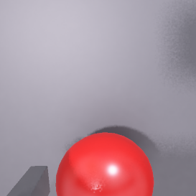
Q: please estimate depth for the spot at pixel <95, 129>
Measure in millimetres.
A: It's roughly 225mm from the lens.
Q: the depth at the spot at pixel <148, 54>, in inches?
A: I'd estimate 8in.
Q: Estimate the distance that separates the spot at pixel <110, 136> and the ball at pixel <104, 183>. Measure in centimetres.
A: I get 3cm.
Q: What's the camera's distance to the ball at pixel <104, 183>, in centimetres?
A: Roughly 17cm.
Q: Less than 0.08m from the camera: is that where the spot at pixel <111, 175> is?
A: Nope.
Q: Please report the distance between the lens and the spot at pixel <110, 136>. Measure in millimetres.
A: Somewhere near 189mm.
